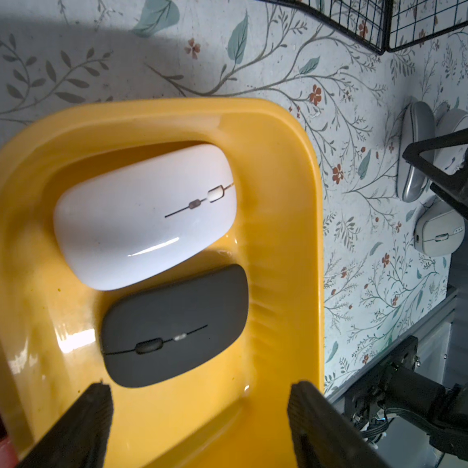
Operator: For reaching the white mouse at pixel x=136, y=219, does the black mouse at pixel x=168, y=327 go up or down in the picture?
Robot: Up
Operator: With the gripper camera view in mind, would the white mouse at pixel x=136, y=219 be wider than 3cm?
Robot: Yes
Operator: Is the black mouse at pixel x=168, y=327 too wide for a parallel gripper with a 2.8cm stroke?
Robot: Yes
